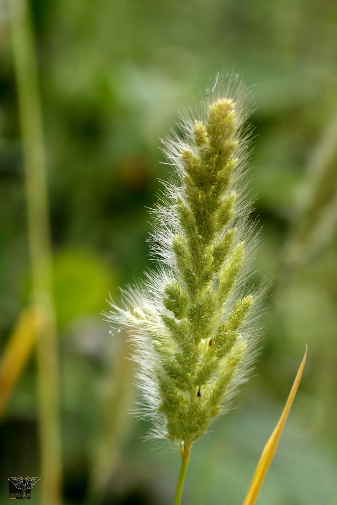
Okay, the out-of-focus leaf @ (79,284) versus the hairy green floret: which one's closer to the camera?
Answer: the hairy green floret
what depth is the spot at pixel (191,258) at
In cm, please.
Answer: ~12.4 cm
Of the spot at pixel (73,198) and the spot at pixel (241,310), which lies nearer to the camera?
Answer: the spot at pixel (241,310)
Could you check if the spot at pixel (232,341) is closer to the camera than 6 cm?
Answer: no
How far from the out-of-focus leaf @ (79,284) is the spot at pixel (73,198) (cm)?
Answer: ~6.5 cm
